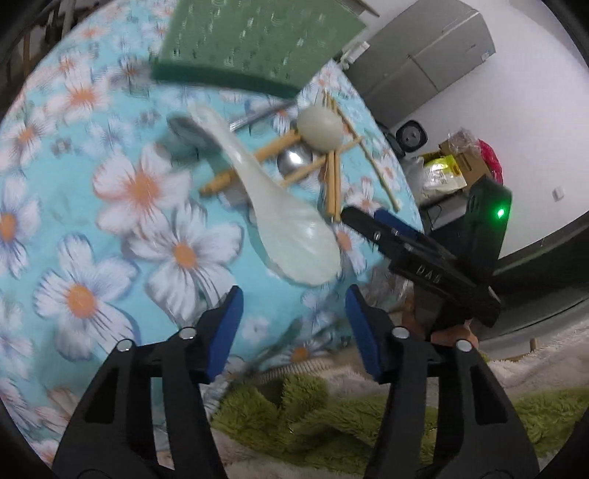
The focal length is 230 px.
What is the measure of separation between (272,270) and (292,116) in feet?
0.624

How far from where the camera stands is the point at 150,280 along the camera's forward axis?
4.24 inches

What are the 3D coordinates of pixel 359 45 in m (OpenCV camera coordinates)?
(0.605, -1.814, 1.547)

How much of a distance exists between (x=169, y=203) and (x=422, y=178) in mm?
1453

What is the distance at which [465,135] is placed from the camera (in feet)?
4.183

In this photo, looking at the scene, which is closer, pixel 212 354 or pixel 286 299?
pixel 212 354

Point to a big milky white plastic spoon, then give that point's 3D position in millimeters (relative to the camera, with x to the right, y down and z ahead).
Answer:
(280,217), at (-12, -13, 177)

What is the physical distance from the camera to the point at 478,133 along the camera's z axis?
1425 millimetres

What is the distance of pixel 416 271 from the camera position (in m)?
0.139

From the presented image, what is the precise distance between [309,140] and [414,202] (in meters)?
0.252

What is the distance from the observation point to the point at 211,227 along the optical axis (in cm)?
14.3

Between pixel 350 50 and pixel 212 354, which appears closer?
pixel 212 354

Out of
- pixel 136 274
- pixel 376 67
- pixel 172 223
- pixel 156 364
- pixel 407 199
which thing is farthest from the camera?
pixel 376 67

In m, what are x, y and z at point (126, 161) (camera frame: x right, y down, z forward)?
(-0.119, -0.051, 0.120)

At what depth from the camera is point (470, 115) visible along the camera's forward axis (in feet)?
4.761

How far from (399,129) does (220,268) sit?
1.985m

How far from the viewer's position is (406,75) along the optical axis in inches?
56.30

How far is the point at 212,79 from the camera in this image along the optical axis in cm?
19.4
